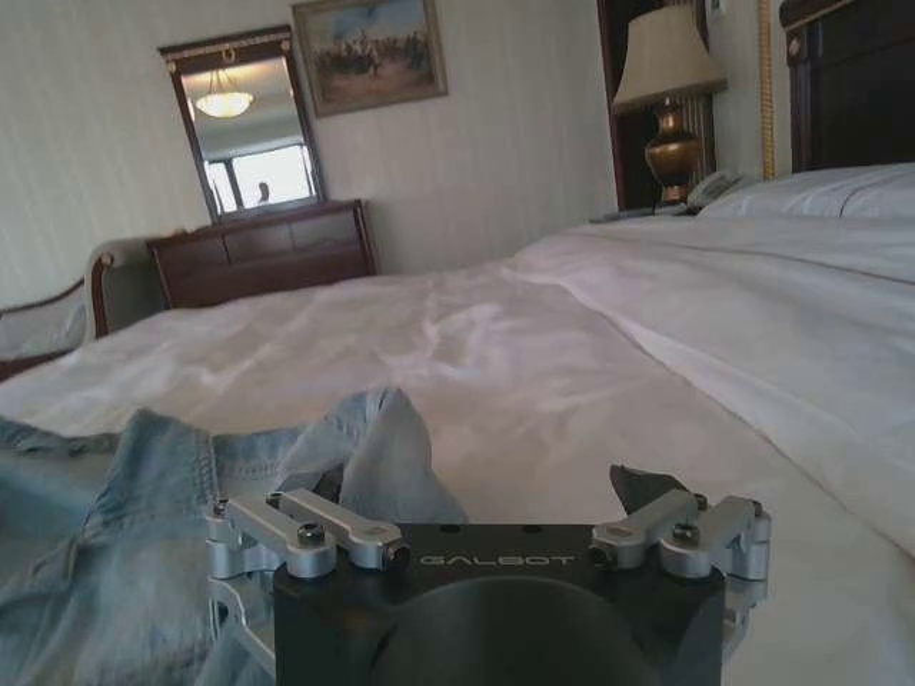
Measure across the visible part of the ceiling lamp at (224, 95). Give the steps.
Actual size: about 23.1 cm
Endpoints: (206, 114), (234, 85)
Size in pixels = sqrt((234 - 206)^2 + (114 - 85)^2) = 40 px
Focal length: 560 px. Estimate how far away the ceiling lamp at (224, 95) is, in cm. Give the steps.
Distance = focal length * actual size / size in pixels = 560 * 23.1 / 40 = 323.4 cm
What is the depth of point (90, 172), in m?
3.27
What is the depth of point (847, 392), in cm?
33.1
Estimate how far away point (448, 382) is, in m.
0.62
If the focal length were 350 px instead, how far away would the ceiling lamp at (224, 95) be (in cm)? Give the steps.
Distance = focal length * actual size / size in pixels = 350 * 23.1 / 40 = 202.1 cm
